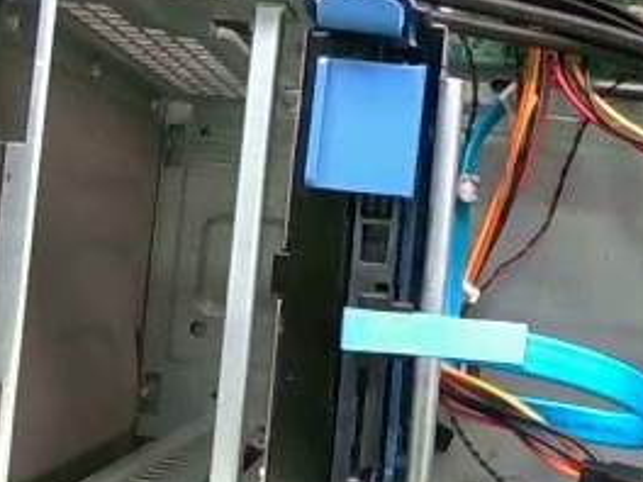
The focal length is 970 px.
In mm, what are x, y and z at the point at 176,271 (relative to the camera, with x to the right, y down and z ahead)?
(-50, 11, 353)

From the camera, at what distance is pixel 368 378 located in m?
0.196

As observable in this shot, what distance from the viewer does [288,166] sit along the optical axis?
0.204 m

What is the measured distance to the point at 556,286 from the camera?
13.40 inches

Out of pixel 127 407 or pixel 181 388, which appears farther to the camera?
pixel 181 388

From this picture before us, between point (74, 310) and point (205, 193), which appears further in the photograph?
point (205, 193)

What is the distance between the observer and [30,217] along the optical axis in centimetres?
19.1

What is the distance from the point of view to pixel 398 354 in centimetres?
18.5

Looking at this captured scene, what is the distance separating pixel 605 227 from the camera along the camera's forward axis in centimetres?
34.0

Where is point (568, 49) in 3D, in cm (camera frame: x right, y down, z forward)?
(6.9, -5.4, 26.5)

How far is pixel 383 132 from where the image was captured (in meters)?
0.192

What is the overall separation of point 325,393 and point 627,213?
185mm

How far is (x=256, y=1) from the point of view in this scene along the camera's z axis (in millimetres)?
200

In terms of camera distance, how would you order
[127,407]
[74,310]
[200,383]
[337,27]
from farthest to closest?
[200,383]
[127,407]
[74,310]
[337,27]

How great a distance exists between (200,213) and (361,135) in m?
0.169

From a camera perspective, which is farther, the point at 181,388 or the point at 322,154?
the point at 181,388

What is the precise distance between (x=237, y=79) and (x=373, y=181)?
12.1 cm

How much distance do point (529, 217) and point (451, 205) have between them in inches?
5.91

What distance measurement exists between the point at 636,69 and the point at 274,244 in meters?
0.128

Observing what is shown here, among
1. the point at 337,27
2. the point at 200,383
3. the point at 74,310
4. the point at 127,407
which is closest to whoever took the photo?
the point at 337,27

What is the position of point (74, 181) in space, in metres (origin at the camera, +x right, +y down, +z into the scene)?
(-0.066, -0.016, 0.278)

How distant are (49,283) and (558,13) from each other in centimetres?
15.3

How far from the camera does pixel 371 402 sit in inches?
7.72
